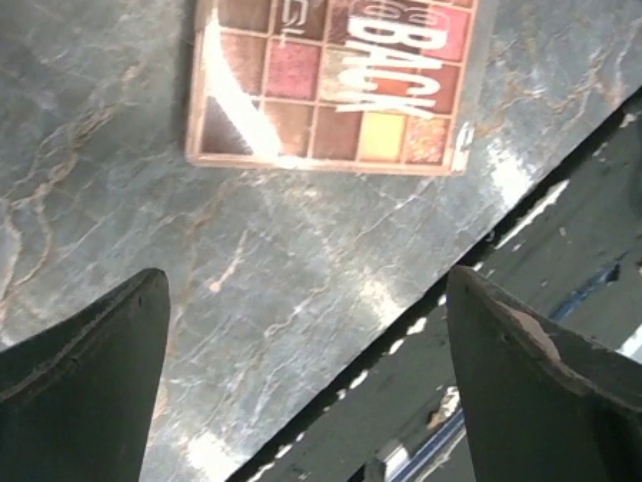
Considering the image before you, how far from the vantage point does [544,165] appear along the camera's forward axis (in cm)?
26.9

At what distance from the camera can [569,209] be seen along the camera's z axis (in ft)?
0.932

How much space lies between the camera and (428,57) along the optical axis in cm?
22.3

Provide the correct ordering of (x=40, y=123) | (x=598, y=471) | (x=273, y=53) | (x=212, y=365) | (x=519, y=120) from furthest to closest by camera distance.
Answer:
1. (x=519, y=120)
2. (x=212, y=365)
3. (x=273, y=53)
4. (x=40, y=123)
5. (x=598, y=471)

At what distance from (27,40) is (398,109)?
0.124m

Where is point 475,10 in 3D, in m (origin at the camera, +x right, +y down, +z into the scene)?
(0.057, -0.086, 0.226)

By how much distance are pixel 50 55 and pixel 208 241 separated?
0.246 ft

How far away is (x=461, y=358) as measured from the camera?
136mm

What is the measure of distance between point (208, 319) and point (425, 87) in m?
0.115

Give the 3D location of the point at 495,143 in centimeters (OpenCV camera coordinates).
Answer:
(7.1, -4.0, 25.2)

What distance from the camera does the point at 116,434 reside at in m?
0.109

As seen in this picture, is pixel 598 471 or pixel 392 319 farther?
pixel 392 319

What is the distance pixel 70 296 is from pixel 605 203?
9.38 inches

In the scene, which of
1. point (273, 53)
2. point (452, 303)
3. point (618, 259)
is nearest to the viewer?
point (452, 303)

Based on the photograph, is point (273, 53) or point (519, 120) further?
point (519, 120)

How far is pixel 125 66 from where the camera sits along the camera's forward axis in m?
0.177

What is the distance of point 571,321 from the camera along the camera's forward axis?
0.307 meters

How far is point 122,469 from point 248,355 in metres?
0.118

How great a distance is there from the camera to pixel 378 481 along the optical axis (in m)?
0.283

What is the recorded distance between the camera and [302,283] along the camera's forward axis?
231mm

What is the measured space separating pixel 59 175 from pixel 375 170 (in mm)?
109

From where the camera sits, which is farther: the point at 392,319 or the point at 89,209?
the point at 392,319

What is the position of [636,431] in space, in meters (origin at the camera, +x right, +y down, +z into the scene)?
(0.032, 0.019, 0.065)
